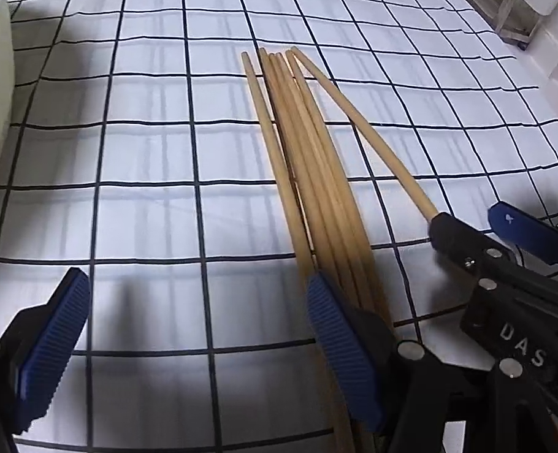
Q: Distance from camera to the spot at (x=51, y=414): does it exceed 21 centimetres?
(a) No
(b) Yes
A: a
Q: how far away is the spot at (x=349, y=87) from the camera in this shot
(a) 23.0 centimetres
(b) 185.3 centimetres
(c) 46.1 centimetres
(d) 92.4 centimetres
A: a
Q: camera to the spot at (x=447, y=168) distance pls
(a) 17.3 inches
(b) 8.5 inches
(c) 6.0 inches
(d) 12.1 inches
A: b
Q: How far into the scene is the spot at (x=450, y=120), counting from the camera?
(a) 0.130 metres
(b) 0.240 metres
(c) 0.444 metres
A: b
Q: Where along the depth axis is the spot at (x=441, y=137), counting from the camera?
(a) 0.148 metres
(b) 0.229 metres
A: b
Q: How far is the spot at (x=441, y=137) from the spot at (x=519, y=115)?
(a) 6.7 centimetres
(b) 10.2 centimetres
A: b
